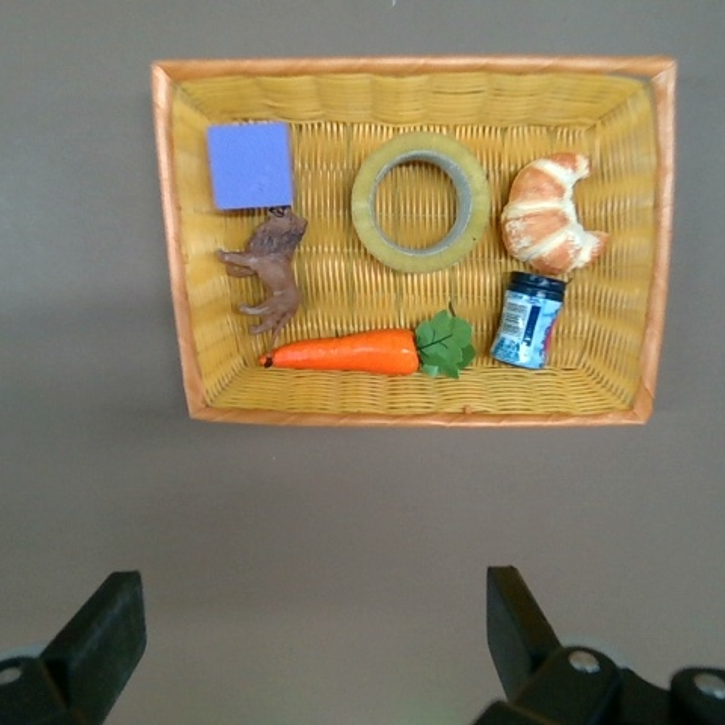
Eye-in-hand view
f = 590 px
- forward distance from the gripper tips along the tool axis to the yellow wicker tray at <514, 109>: 33.7 centimeters
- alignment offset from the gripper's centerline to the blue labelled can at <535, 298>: 16.4 centimeters to the right; 7.7 centimeters up
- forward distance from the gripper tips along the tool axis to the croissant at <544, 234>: 32.5 centimeters
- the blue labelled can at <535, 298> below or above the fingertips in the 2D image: Above
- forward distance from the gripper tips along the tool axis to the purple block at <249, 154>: 29.9 centimeters
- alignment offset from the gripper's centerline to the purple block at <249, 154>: 6.6 centimeters to the left; 18.5 centimeters up
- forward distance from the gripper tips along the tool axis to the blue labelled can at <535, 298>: 33.3 centimeters
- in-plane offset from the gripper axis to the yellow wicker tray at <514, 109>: 14.3 centimeters to the right; 23.0 centimeters up
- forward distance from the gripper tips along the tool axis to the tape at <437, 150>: 33.4 centimeters
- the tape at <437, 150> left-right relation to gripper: Right
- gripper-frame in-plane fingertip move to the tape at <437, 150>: 8.0 centimeters to the right; 19.7 centimeters up
